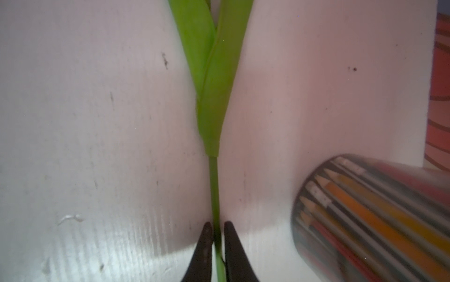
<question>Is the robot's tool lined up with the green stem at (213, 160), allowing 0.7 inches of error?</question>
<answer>No</answer>
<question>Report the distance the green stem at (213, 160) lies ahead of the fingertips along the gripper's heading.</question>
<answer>~1.3 centimetres</answer>
